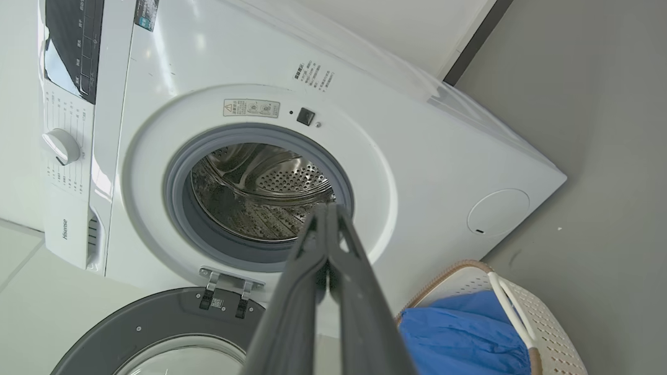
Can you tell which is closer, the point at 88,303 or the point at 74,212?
the point at 74,212

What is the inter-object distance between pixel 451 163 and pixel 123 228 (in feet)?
1.937

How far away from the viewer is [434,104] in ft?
1.492

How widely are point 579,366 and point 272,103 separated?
0.566 metres

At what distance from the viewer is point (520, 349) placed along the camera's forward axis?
455mm

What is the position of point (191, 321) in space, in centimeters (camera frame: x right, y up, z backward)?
(-27.3, -25.7, -56.9)

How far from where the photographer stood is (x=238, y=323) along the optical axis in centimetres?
60.5

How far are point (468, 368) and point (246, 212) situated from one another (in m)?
0.686

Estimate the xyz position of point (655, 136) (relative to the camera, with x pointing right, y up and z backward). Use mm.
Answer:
(491, 78, -461)

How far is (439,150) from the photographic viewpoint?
483 millimetres

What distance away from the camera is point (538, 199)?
558 mm

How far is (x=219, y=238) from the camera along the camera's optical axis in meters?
0.642

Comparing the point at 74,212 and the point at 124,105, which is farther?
the point at 74,212

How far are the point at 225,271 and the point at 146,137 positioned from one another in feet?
1.074

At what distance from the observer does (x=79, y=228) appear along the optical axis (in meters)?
0.557

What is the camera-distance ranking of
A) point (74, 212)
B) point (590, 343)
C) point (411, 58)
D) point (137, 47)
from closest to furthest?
point (137, 47)
point (590, 343)
point (74, 212)
point (411, 58)

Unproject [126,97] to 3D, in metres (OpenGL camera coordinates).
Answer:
(-0.288, 0.125, -0.412)

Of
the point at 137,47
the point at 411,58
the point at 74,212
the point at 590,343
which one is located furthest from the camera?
the point at 411,58

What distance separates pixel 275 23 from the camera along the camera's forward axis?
1.227 ft

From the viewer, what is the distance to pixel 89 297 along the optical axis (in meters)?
1.097

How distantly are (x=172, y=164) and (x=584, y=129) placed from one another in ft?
2.415

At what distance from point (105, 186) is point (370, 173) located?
448 mm

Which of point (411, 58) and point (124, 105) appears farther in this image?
point (411, 58)
